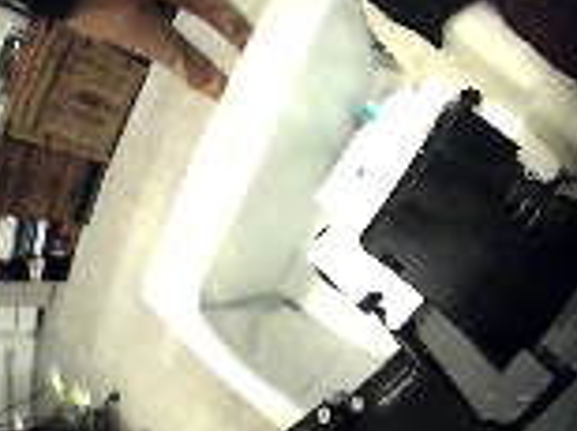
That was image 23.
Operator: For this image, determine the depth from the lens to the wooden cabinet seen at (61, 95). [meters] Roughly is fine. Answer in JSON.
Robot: {"estimate_m": 1.4}
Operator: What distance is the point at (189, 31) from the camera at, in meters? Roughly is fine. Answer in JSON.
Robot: {"estimate_m": 1.6}
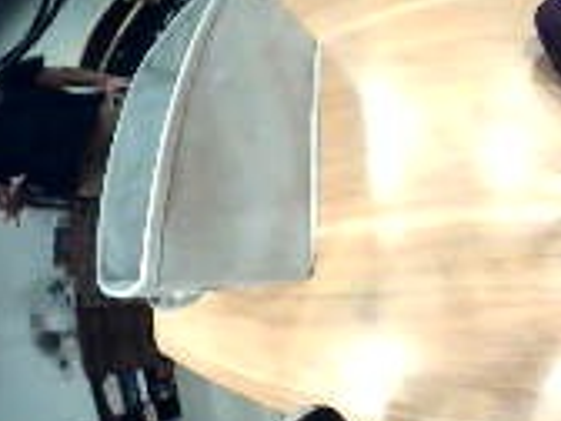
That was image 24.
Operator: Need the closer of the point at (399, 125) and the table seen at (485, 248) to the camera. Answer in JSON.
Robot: {"estimate": "table seen at (485, 248)"}
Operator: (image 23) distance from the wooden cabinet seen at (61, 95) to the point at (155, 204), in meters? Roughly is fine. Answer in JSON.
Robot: {"estimate_m": 1.0}
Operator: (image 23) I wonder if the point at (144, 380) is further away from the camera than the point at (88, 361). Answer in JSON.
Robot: {"estimate": false}
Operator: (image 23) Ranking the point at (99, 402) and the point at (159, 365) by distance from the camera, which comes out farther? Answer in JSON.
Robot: {"estimate": "point at (99, 402)"}
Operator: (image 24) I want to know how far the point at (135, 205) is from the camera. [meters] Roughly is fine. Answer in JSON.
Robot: {"estimate_m": 0.3}
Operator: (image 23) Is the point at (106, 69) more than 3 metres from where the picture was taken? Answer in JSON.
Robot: {"estimate": false}
